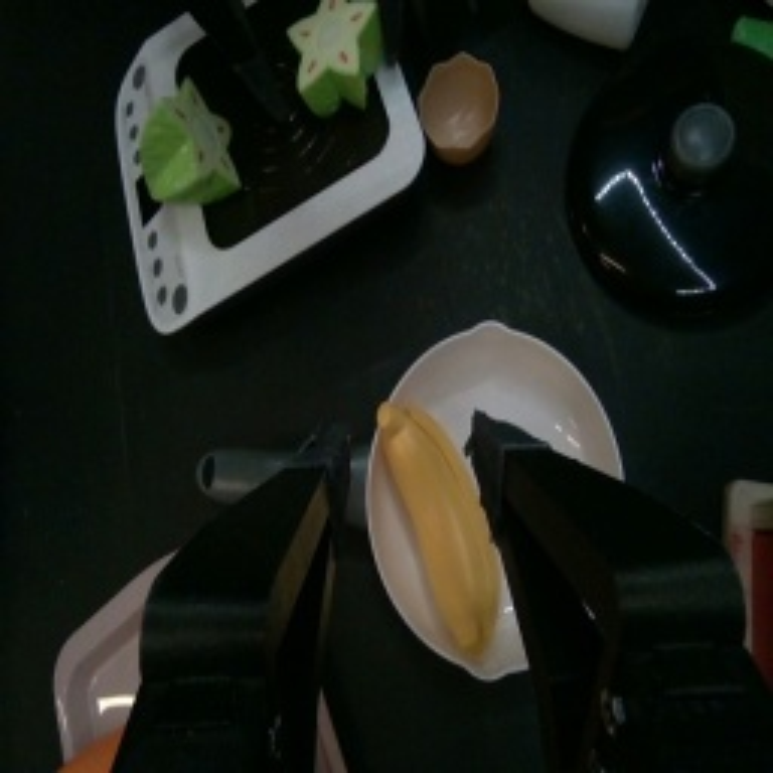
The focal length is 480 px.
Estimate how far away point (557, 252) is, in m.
0.268
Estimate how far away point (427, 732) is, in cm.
23.5
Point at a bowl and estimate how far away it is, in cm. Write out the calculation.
Position in the image: (460, 95)
Endpoints: (421, 108), (496, 108)
Apparent size = 496 − 421 = 75 px
Real size ≈ 4.3 cm
Distance = focal length × real size / apparent size = 480 × 4.3 / 75 = 27.5 cm
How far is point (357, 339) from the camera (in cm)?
28.4
